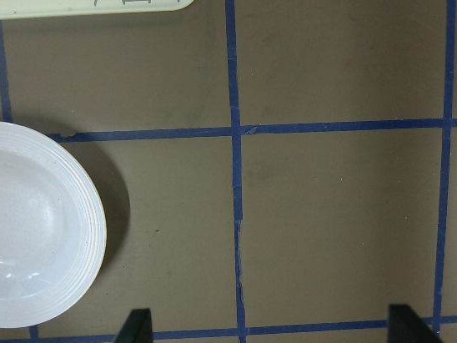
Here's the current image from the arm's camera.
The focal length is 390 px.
Q1. Let me know the depth of the plate located at (37, 219).
Options: 9.4 cm | 20.1 cm | 4.4 cm | 42.9 cm
A1. 42.9 cm

Q2. What's the sideways correction so the jaws line up with the plate located at (37, 219)?
Options: left 23.5 cm | right 23.5 cm
A2. left 23.5 cm

